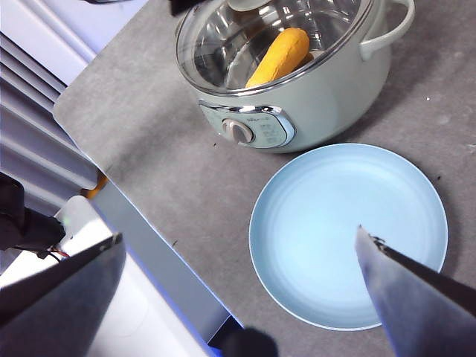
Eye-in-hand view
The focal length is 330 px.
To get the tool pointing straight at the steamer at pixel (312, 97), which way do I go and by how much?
Right by 7.1 cm / up by 2.4 cm.
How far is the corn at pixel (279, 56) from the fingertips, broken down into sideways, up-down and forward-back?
Right by 4.5 cm / up by 6.2 cm / forward by 32.9 cm.
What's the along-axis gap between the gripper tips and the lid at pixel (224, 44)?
39.1 cm.
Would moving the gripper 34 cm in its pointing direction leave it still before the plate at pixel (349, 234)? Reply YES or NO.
NO.
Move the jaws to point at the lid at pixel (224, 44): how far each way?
Left by 2.7 cm / up by 7.5 cm.
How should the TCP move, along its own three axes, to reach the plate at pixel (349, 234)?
Right by 11.4 cm / down by 11.5 cm / forward by 19.7 cm.
